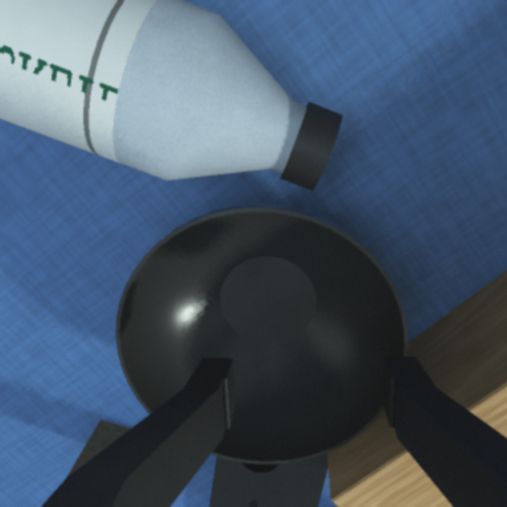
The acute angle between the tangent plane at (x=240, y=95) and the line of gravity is 53 degrees.
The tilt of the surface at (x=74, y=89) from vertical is 78 degrees.
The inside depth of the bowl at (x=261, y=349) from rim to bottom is 4.4 cm.
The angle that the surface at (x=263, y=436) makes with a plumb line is 20 degrees.
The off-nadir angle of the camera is 21 degrees.
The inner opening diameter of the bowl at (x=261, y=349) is 11.4 cm.
